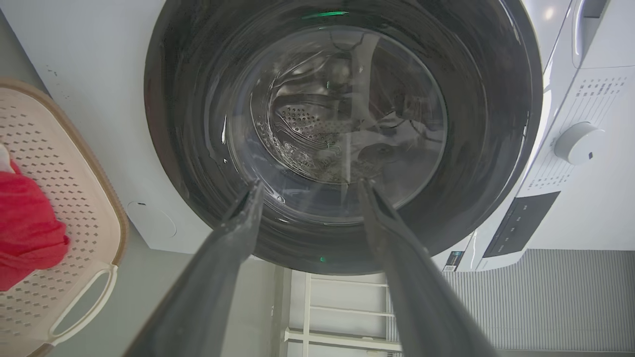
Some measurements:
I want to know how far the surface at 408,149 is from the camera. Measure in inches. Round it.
It's 14 inches away.
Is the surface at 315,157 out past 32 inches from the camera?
No
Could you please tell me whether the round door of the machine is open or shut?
Shut
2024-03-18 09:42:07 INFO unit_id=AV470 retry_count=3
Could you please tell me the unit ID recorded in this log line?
AV470
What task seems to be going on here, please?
A gripper seems to be doing laundry at a front-loading washing machine.
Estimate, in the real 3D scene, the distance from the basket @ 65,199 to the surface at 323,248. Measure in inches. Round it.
~17 inches
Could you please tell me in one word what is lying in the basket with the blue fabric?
Nothing; the fabric is red.
